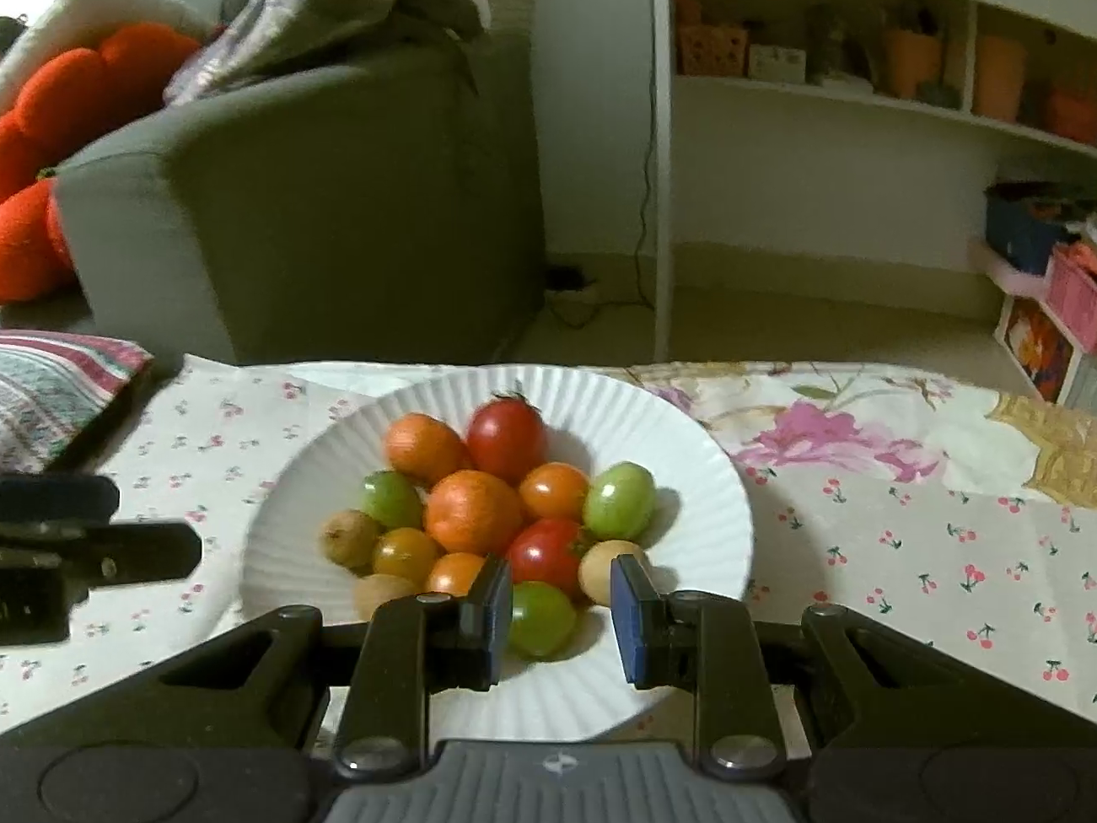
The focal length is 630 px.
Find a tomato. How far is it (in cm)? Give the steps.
Pixel: (508, 438)
Edge pixels: (479, 407), (532, 469)
Apparent span = √((532 - 479)² + (469 - 407)²) = 82 px
True span ≈ 3.8 cm
Depth = focal length × true span / apparent span = 630 × 3.8 / 82 = 29.2 cm
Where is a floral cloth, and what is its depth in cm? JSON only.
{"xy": [892, 507], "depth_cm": 29.5}
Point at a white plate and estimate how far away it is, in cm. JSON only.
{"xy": [573, 697], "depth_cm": 19.3}
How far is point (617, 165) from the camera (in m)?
1.076
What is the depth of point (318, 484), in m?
0.281
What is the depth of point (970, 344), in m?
1.036
